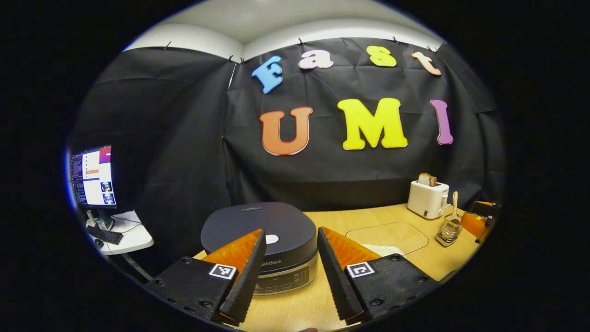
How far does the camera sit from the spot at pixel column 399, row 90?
19.0 inches
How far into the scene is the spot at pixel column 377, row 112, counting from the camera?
21.9 inches
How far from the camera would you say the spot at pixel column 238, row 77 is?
34.0 inches
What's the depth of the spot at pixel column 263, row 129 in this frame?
31.4 inches
